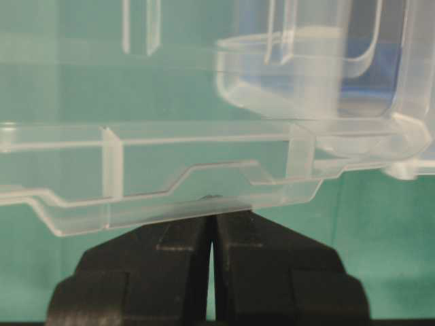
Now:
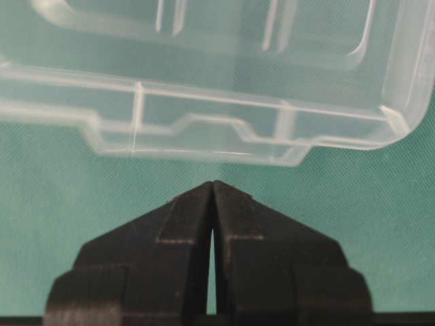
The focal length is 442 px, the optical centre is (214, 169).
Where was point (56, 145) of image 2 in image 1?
out of view
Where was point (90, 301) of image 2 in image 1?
on the gripper
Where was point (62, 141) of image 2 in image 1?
out of view
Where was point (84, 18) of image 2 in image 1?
out of view
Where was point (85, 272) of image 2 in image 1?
on the gripper
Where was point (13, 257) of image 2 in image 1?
out of view
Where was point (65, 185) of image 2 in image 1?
out of view
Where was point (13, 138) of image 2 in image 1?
out of view
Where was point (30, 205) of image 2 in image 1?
out of view
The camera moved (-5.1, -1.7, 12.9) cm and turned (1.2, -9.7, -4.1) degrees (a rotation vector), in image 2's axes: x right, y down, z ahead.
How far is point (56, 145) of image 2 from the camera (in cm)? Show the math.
Match in image 1: out of view, so can't triangulate
Depth ≈ 20.4 cm
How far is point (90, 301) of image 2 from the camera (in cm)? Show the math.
Match in image 1: it moves with the camera, so can't triangulate
Depth ≈ 7.1 cm
